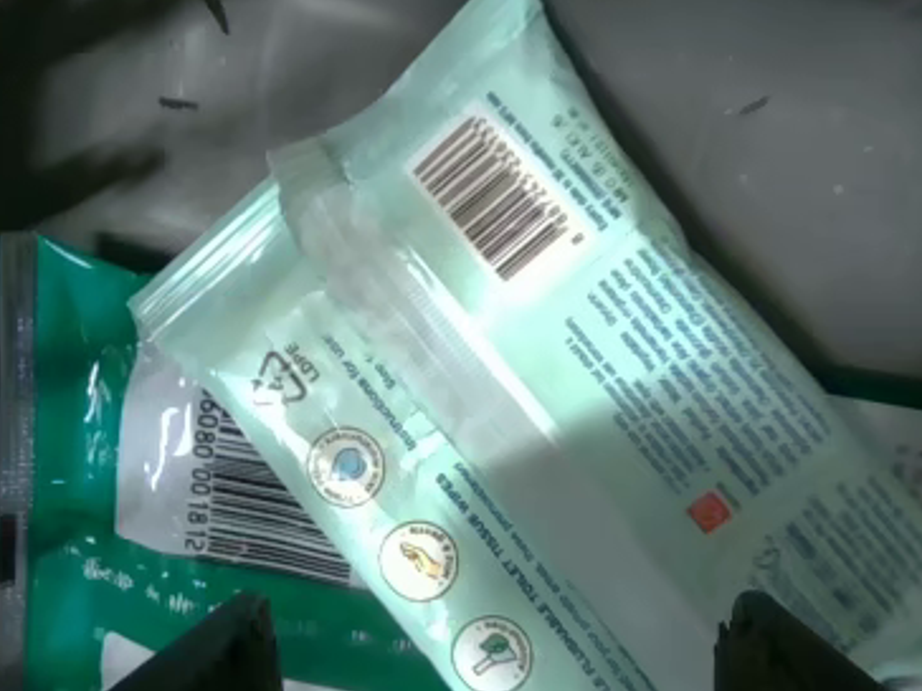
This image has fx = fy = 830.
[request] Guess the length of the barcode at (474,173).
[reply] roughly 24 mm
